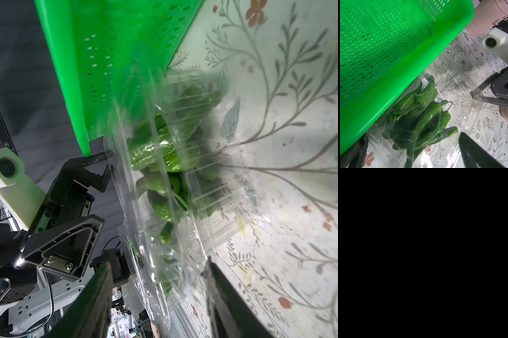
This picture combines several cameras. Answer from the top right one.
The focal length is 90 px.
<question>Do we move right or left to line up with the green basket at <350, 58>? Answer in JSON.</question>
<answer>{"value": "left"}</answer>
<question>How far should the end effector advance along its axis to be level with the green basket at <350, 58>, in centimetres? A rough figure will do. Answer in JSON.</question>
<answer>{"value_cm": 10}</answer>
